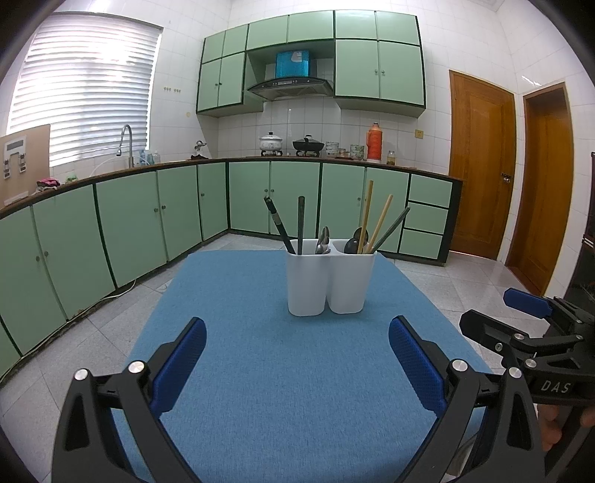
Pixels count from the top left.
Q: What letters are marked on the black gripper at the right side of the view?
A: The letters "DAS"
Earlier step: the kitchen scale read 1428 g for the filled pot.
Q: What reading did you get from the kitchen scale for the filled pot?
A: The scale read 1428 g for the filled pot.
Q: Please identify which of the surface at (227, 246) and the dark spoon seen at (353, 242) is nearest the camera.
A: the dark spoon seen at (353, 242)
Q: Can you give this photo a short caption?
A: Utensils in a green-cabinet kitchen
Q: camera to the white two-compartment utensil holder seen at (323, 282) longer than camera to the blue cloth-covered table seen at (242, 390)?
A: yep
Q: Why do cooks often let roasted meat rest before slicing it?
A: Resting helps the meat hold on to its juices when it is cut.
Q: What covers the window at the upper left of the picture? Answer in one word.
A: Blinds
